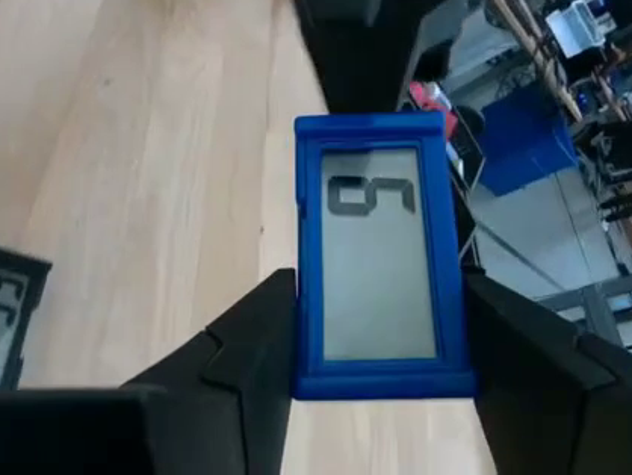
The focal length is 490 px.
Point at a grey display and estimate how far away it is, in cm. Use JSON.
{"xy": [377, 291], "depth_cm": 9.8}
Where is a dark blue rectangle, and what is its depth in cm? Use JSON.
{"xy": [431, 377], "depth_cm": 9.0}
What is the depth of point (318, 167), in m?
0.110
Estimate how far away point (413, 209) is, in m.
0.106
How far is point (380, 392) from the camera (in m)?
0.090
